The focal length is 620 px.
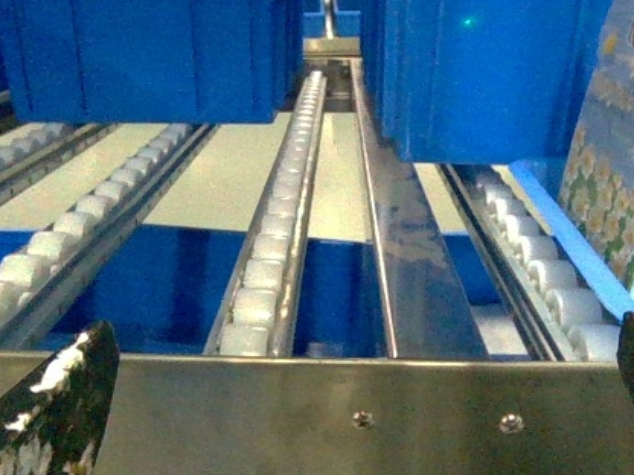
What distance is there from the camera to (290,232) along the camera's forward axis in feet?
1.404

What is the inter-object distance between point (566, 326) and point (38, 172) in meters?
0.559

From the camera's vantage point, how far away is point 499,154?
468 mm

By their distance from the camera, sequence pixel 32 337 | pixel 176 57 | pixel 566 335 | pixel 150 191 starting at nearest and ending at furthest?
1. pixel 566 335
2. pixel 32 337
3. pixel 150 191
4. pixel 176 57

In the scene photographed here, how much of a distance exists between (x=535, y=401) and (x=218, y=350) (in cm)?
14.3

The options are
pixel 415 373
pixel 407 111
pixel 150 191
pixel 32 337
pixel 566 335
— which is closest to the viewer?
pixel 415 373

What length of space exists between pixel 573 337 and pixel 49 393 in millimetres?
262

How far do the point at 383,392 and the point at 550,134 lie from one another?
11.84 inches

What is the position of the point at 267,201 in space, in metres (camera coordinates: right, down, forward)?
(-0.039, -0.029, 0.477)

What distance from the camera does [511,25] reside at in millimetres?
426

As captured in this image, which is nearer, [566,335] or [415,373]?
[415,373]

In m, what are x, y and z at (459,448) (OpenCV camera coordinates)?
(0.055, 0.082, 0.242)

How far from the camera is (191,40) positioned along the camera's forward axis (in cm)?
66.9

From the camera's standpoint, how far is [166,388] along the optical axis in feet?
0.799

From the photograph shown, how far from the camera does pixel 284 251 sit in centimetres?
39.7

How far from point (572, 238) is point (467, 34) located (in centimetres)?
18.5

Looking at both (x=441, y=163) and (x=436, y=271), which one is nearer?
(x=436, y=271)

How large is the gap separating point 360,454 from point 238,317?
0.111 meters

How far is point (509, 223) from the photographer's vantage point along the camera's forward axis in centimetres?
42.3

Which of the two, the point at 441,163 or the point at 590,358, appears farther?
the point at 441,163

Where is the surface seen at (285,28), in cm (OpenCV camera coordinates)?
(-3.7, -24.6, 70.2)

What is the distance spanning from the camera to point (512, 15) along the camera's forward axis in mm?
423

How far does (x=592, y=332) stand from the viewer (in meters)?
0.281
